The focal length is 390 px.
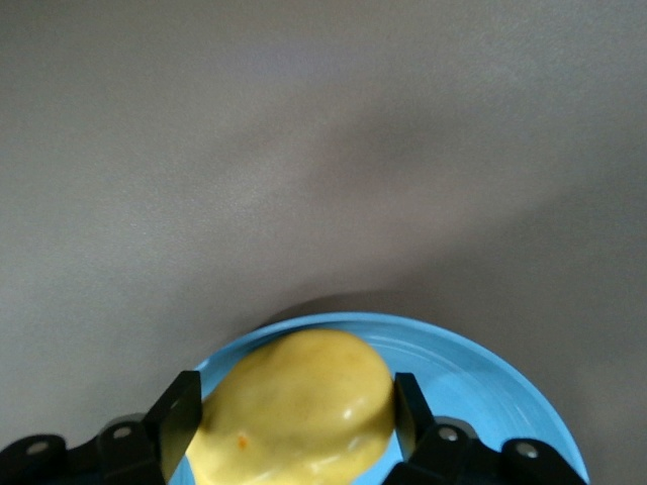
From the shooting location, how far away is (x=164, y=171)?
0.174 metres

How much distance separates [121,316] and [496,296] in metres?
0.175

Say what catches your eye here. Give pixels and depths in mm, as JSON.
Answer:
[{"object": "potato", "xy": [299, 408], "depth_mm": 135}]

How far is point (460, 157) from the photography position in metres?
0.166

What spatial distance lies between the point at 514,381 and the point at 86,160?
210 millimetres

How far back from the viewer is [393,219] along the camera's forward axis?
0.562 feet

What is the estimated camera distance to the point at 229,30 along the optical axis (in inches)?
6.42

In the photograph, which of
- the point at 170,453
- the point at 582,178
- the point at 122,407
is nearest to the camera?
the point at 170,453

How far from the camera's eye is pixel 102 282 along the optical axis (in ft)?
0.603

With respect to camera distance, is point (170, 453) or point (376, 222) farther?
point (376, 222)

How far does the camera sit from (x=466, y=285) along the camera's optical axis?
17.4 centimetres

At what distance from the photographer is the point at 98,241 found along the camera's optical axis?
18.1cm

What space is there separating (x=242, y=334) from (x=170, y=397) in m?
0.056

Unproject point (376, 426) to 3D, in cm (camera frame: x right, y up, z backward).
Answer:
(1.8, -6.4, -13.7)

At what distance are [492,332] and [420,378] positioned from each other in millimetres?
39

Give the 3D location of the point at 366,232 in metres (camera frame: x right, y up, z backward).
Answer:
(0.018, 0.005, -0.173)

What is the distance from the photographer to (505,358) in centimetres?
17.9

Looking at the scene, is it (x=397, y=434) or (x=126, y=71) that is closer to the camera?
(x=397, y=434)
